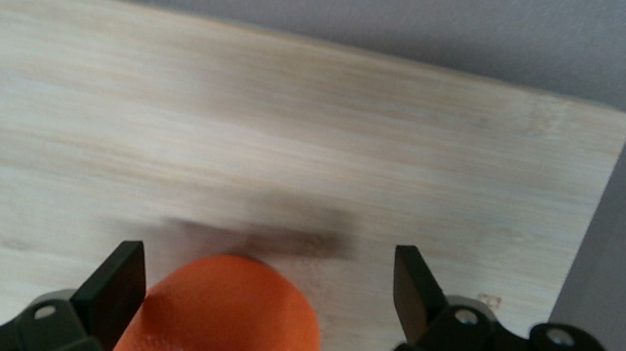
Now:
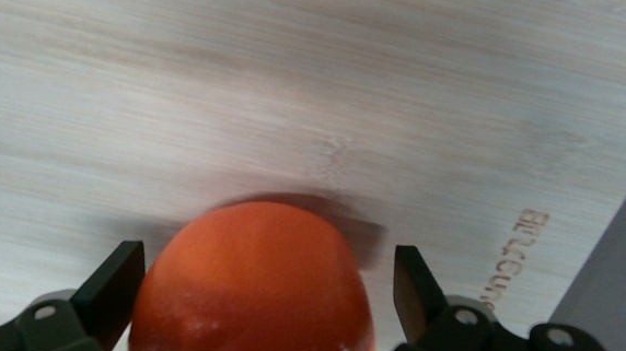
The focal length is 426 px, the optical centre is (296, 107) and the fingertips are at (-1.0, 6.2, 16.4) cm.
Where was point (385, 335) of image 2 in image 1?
out of view
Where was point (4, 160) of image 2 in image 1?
[41, 257]
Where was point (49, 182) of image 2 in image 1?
[77, 275]
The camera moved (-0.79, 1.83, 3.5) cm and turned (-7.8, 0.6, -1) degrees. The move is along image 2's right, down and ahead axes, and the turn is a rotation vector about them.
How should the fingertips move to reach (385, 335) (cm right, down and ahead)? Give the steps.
Match in image 1: out of view, so can't triangulate
Depth ≈ 17.2 cm
Right of the camera = (x - centre x) * depth / focal length = (385 - 296) * 17.2 / 426 = 3.6 cm
Down from the camera = (y - centre y) * depth / focal length = (335 - 107) * 17.2 / 426 = 9.2 cm
Offset = (right, down, depth) - fingertips = (3.6, 9.2, 17.2) - (-1.0, 6.2, 16.4) = (4.6, 3.0, 0.8) cm
Between the fingers? no
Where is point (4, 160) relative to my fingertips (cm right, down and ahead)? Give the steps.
Match in image 1: (41, 257)
Lens distortion: small
Corrected for the turn = (41, 257) rotated by (7.8, -0.6, 1) degrees = (42, 191)
Disparity in x = 42 - 4 = 38 px
Pixels from centre = 42 - 296 = -254 px
Depth = (focal length * move right - pixels from centre * move ahead) / disparity = (426 * (-0.79) - (-254) * 3.5) / 38 = (-336.54 - (-889)) / 38 = 552.46 / 38 = 14.5 cm
Right of the camera ≈ -10.1 cm
Down from the camera ≈ 1.8 cm
Offset = (right, down, depth) - fingertips = (-10.1, 1.8, 14.5) - (-1.0, 6.2, 16.4) = (-9.1, -4.4, -1.9) cm
Between the fingers? no
